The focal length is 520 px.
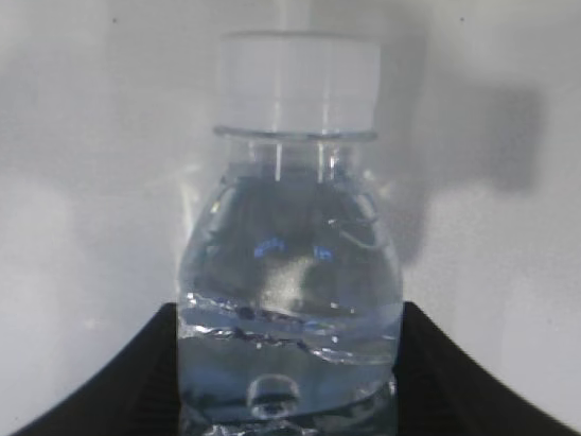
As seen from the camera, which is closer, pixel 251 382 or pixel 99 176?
pixel 251 382

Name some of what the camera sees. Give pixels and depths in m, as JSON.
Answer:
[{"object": "white cap", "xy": [298, 81], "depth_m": 0.130}]

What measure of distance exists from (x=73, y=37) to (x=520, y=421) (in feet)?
0.42

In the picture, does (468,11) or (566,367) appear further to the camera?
(566,367)

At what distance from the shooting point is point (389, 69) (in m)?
0.13

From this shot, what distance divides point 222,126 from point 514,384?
0.368 ft

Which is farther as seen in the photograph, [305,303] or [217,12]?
[217,12]

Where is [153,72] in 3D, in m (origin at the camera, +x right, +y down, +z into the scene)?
(-0.035, -0.037, 0.133)

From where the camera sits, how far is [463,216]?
140 mm

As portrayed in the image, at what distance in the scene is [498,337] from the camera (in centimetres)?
15.0

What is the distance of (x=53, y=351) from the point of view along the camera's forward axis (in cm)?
15.8

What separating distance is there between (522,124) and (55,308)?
13.9 cm

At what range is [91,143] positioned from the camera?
139mm

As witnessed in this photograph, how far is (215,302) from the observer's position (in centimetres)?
10.0

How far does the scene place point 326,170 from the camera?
0.13 metres

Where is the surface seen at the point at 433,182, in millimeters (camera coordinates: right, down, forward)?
(38, -9, 138)

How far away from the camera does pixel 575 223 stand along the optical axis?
0.456 ft

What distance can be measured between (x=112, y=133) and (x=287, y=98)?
0.156 feet
